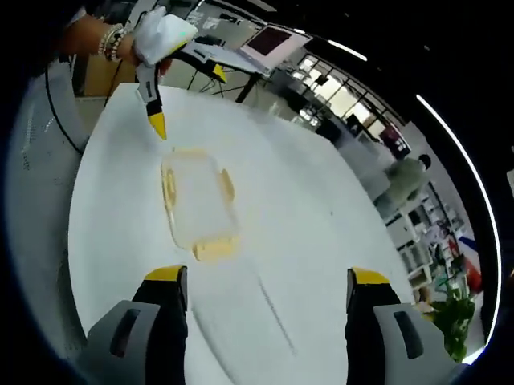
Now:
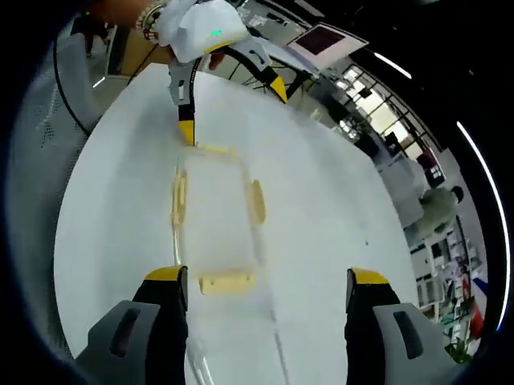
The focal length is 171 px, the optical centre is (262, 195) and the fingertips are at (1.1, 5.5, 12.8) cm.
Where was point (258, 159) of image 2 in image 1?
[223, 154]
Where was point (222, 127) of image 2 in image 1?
[191, 132]
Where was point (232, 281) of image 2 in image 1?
[218, 245]
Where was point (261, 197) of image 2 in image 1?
[230, 182]
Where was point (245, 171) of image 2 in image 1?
[214, 164]
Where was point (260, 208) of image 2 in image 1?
[230, 189]
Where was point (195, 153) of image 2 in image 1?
[175, 156]
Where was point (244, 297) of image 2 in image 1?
[230, 257]
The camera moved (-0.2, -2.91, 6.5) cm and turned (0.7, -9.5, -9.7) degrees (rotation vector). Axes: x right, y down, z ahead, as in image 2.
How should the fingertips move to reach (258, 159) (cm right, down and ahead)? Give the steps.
In image 1: (223, 154)
Lens distortion: small
Without the rotation = (223, 154) rotated by (-0.7, 9.5, 9.7) degrees = (259, 154)
Parallax in y = 154 − 159 = -5 px, too small to triangulate
Estimated depth ≈ 30.4 cm
Right of the camera ≈ -0.9 cm
Down from the camera ≈ -6.5 cm
Offset = (right, down, depth) − fingertips = (-0.9, -6.5, 30.4) − (1.1, 5.5, 12.8) = (-2.0, -12.0, 17.6) cm
Is that point where the fingertips would close? no
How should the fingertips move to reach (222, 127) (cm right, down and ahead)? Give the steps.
In image 1: (191, 132)
Lens distortion: too large to triangulate
Estimated depth ≈ 29.7 cm
Right of the camera ≈ -7.5 cm
Down from the camera ≈ -12.7 cm
Offset = (right, down, depth) − fingertips = (-7.5, -12.7, 29.7) − (1.1, 5.5, 12.8) = (-8.6, -18.2, 16.9) cm
Is that point where the fingertips would close? no
